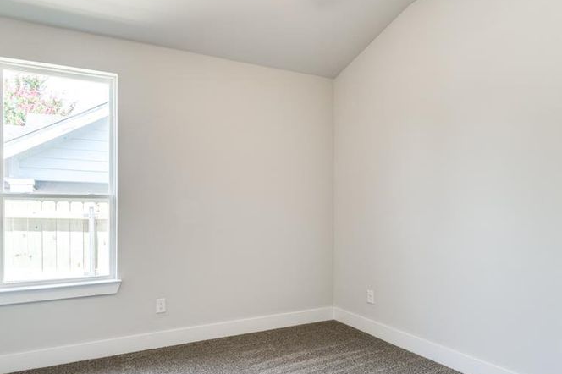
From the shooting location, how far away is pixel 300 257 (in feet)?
12.5

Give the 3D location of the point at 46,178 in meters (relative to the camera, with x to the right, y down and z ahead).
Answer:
(-1.73, -0.06, 2.74)

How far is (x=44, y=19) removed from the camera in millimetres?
2643

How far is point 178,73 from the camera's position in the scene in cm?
321

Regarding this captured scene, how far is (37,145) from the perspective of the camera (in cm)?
272

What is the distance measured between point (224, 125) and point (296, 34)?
984 millimetres

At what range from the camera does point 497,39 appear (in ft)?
8.68

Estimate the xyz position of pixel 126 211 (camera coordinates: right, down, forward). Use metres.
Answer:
(-1.21, 0.19, 2.94)

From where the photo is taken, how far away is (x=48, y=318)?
2650mm

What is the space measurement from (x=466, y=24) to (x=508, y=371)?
2.34 metres

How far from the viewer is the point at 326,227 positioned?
13.1 ft

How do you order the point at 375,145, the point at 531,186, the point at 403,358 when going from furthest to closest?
the point at 375,145
the point at 403,358
the point at 531,186

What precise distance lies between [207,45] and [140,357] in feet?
8.38

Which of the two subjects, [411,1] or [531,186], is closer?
[531,186]

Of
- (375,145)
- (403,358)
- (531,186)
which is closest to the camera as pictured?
(531,186)

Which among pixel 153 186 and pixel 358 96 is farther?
pixel 358 96

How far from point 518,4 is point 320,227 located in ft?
7.74

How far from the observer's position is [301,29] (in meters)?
3.27

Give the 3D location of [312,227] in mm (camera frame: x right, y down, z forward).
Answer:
(313, 410, 3903)

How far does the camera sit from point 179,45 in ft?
10.4

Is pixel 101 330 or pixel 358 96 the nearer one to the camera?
pixel 101 330

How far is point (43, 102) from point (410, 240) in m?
3.03

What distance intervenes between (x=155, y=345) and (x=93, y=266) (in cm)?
80
